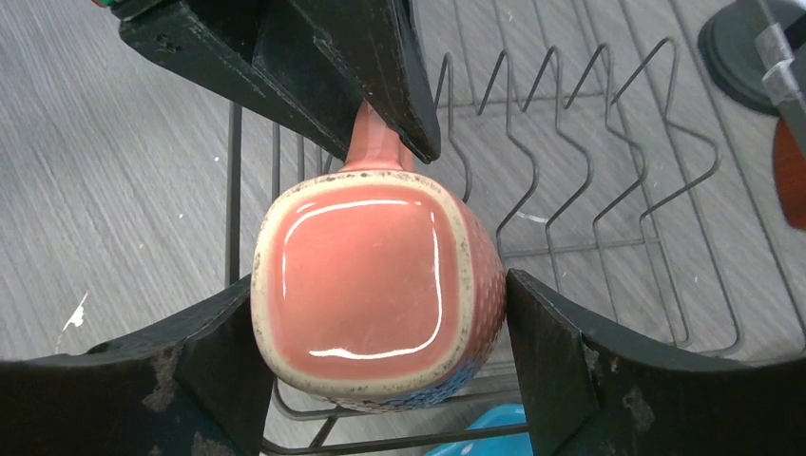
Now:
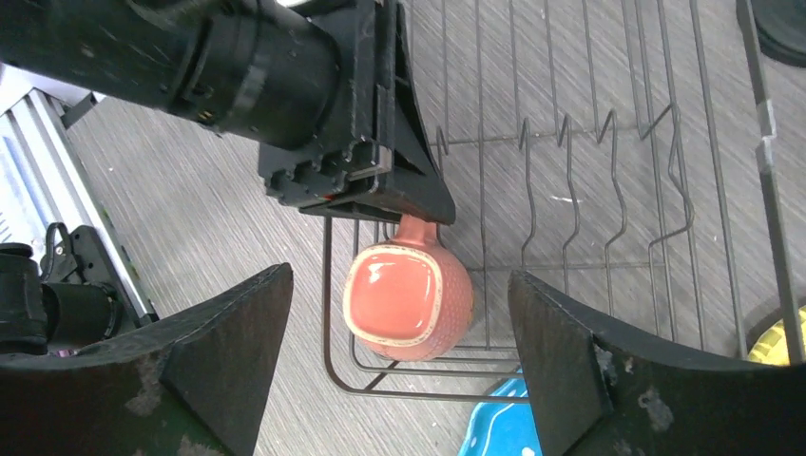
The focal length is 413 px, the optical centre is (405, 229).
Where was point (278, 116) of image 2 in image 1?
moved
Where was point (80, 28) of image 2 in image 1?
moved
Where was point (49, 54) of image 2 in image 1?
moved
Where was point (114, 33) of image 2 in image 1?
moved
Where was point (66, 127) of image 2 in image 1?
out of view
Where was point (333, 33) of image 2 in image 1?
out of view
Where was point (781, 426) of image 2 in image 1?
on the gripper
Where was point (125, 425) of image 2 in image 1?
on the gripper
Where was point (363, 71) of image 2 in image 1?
out of view
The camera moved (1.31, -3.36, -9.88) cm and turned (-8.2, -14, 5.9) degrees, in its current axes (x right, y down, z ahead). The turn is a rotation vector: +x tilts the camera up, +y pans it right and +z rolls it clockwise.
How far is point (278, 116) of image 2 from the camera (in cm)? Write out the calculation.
Same point in image 1: it moved, so can't triangulate
Depth ≈ 16.1 cm
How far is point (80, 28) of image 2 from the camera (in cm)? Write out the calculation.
Same point in image 1: it moved, so can't triangulate
Depth ≈ 11.2 cm
